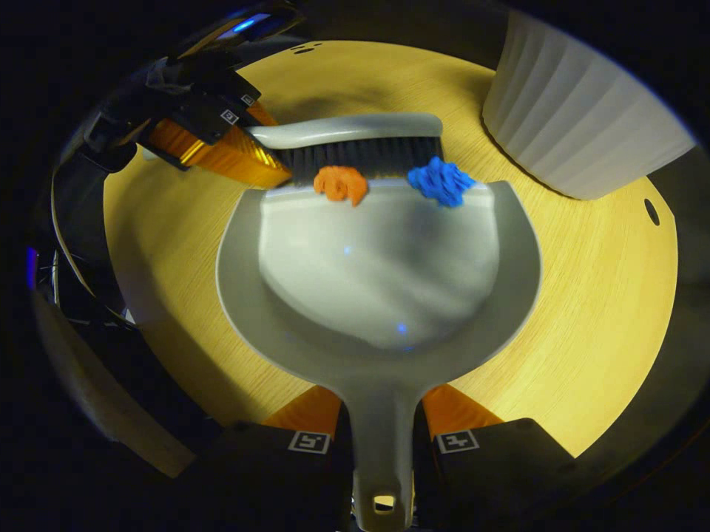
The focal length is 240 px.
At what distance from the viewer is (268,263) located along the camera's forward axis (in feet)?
0.576

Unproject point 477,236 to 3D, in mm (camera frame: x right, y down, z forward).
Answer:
(91, -26, 160)

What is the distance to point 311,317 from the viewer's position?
163 mm

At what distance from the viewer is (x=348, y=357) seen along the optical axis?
14.4 cm

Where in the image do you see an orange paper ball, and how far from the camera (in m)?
(342, 183), 0.159 m

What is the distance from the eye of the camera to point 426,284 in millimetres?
160

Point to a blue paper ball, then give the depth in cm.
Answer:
(440, 182), 14.9 cm

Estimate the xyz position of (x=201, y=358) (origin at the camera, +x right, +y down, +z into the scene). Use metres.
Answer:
(-0.145, 0.094, 0.169)

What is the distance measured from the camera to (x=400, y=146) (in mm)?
151

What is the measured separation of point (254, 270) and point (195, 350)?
0.113 metres

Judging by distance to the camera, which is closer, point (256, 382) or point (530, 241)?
point (530, 241)

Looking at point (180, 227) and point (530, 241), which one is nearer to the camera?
point (530, 241)

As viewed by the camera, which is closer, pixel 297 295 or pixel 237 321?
pixel 237 321

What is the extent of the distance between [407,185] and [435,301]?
9.9 centimetres

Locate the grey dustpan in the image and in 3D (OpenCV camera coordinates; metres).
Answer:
(379, 273), at (0.017, 0.006, 0.165)

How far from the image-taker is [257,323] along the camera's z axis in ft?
0.466

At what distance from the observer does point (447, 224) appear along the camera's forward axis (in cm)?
16.4

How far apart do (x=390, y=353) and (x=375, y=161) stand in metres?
0.155

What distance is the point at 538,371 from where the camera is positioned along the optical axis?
0.420 ft

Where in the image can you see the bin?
(572, 118)

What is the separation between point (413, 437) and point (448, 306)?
10.5 centimetres
